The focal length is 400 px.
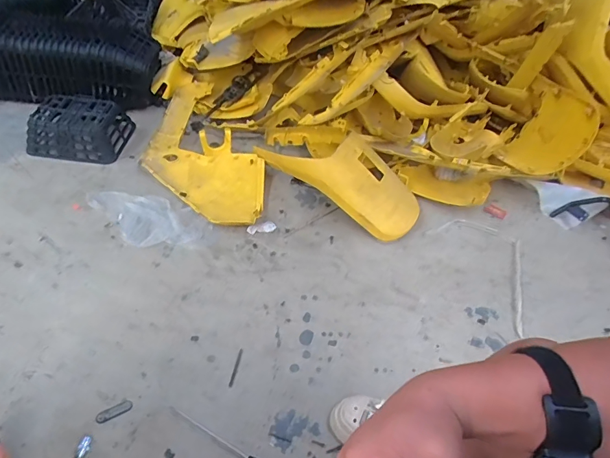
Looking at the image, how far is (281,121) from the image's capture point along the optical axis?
1642 millimetres

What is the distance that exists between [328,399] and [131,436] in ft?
1.35

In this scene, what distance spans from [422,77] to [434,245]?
0.71 meters

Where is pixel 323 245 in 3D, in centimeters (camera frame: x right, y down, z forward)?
(5.6, 5.2, 121.9)

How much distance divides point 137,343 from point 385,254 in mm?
721

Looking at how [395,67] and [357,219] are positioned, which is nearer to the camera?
[357,219]

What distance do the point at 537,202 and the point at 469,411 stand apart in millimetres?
1394

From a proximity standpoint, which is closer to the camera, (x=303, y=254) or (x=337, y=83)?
(x=303, y=254)

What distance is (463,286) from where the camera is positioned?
1.14 m

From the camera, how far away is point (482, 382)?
0.31 m

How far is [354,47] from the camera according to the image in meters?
1.50

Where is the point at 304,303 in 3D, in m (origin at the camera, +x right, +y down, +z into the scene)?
(-0.002, 0.197, 1.059)

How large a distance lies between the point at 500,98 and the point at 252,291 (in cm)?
127.2

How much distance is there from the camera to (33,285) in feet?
3.34

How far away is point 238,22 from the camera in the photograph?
1498 mm

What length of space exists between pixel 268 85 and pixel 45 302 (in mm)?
1138

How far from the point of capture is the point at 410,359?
3.161ft

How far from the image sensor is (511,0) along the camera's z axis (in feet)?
5.40

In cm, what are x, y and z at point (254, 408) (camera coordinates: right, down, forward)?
(-10.8, 38.3, 85.1)

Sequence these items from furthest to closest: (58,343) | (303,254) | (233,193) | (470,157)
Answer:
(470,157), (233,193), (303,254), (58,343)

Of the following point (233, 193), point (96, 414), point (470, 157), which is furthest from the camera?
point (470, 157)

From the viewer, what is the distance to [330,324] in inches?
40.04

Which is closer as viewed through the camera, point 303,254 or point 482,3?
point 303,254
